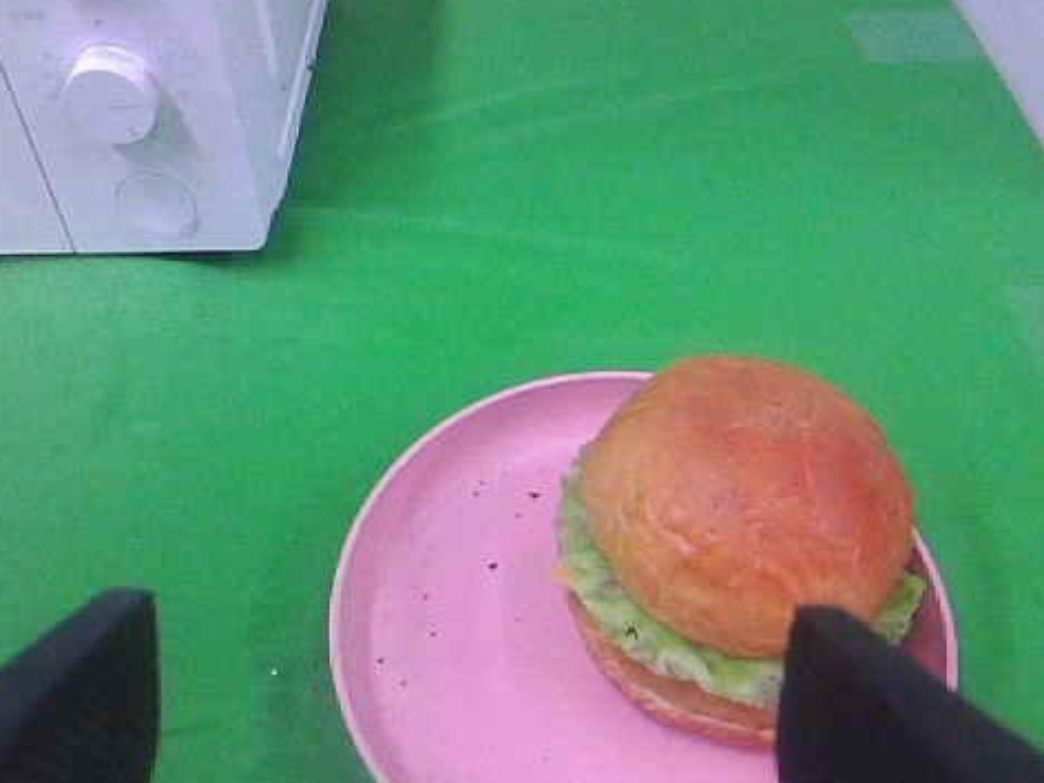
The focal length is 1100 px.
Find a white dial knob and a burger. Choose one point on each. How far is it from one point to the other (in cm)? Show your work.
White dial knob: pixel (113, 96), depth ≈ 44.5 cm
Burger: pixel (737, 494), depth ≈ 32.2 cm
Difference in the image plane ≈ 26.6 cm
Depth difference = 44.5 - 32.2 = 12.3 cm
Total distance = sqrt(difference in the image plane^2 + depth difference^2) = sqrt(26.6^2 + 12.3^2) = 29.3 cm
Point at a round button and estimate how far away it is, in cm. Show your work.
Pixel: (153, 204)
Edges: (118, 204), (195, 204)
Size in pixels = 195 - 118 = 77 px
Actual size ≈ 3.5 cm
Distance = focal length * actual size / size in pixels = 1100 * 3.5 / 77 = 50.0 cm
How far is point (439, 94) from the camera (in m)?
0.63
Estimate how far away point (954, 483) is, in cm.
44.8
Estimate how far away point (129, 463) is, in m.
0.47
